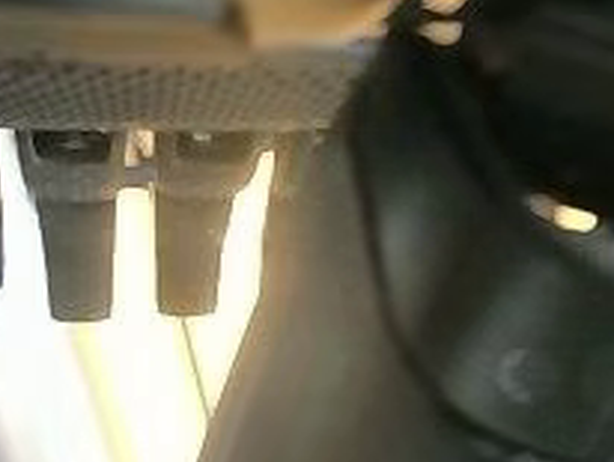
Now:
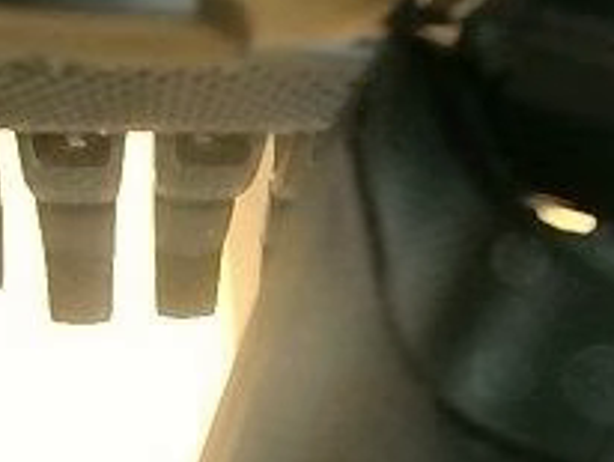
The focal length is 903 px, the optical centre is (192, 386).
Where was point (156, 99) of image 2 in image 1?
on the gripper
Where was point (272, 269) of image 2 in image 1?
on the gripper
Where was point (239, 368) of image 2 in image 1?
on the gripper
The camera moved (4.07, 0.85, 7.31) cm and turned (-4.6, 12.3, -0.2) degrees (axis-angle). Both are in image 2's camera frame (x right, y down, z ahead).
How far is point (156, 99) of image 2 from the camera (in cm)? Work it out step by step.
Match in image 1: it moves with the camera, so can't triangulate
Estimated depth ~ 8.0 cm
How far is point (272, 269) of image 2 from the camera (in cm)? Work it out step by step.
Match in image 1: it moves with the camera, so can't triangulate
Estimated depth ~ 6.0 cm
